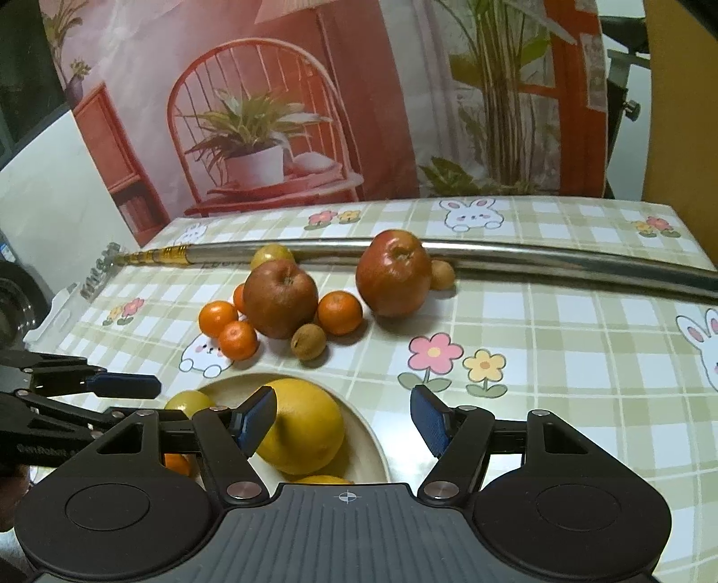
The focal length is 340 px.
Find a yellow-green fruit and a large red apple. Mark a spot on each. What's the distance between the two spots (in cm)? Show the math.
Yellow-green fruit: at (190, 402), depth ~ 20.9 cm
Large red apple: at (395, 266), depth ~ 25.3 cm
Offset across the image ~ 17.4 cm
Depth offset = 25.3 - 20.9 = 4.4 cm
Straight-line distance = sqrt(offset across the image**2 + depth offset**2) = sqrt(17.4**2 + 4.4**2) = 17.9 cm
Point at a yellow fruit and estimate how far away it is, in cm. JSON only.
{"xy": [305, 438], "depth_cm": 17.4}
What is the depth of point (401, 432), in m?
0.218
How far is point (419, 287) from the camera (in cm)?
25.7
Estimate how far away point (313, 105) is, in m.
0.558
